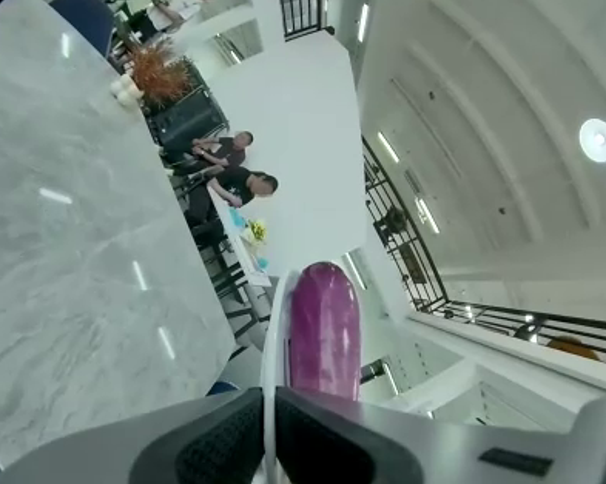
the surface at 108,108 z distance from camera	52 centimeters
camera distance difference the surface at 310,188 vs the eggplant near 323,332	329 centimeters
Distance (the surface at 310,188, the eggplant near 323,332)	339 centimeters
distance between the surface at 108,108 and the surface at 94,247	54 centimeters
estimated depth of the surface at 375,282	473 centimeters
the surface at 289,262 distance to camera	332 centimeters
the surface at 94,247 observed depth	28 centimeters
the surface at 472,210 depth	591 centimeters
